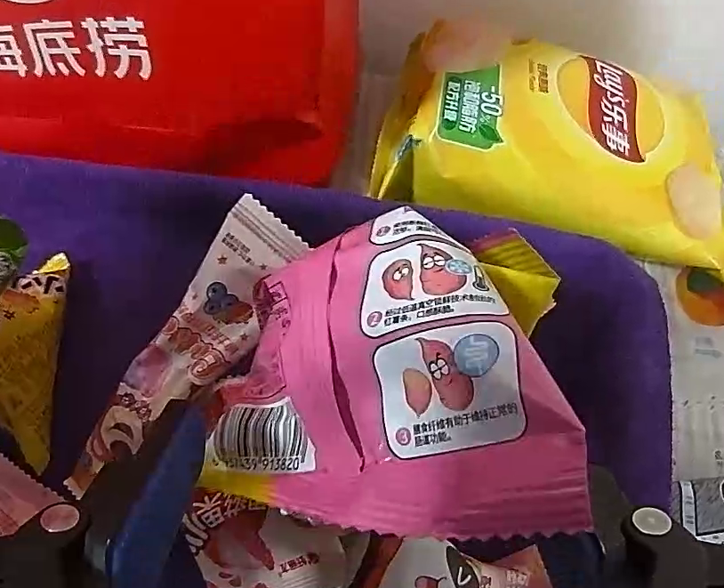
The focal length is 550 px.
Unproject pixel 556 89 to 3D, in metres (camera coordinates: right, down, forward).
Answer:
(0.090, -0.094, 0.230)

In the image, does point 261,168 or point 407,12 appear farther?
point 407,12

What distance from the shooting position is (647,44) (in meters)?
0.272

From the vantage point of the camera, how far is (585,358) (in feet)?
0.633

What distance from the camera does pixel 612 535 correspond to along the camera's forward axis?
74mm

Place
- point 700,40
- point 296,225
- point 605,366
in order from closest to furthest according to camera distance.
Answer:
1. point 605,366
2. point 296,225
3. point 700,40

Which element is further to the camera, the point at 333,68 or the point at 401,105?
the point at 401,105

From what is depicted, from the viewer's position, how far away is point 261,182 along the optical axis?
0.686 feet

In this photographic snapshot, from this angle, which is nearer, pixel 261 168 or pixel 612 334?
pixel 612 334

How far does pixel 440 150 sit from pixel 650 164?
0.336 feet

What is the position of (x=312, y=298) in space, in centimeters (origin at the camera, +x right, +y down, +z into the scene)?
(-1.0, 0.1, 11.5)

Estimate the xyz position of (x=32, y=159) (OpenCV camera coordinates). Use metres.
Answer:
(-0.150, -0.060, 0.212)

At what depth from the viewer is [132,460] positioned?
0.091 meters

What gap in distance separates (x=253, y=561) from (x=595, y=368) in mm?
134

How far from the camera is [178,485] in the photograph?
0.095 metres

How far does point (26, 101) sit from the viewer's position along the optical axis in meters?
0.200

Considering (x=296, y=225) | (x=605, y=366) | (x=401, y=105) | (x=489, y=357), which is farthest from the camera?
(x=401, y=105)

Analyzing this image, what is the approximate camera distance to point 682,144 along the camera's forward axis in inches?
9.13

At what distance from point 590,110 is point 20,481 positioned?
28.2 centimetres

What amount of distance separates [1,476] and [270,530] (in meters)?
0.109

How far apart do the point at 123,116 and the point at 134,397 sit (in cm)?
11.5

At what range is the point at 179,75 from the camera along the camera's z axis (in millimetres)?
180

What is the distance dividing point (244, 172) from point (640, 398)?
0.586 feet
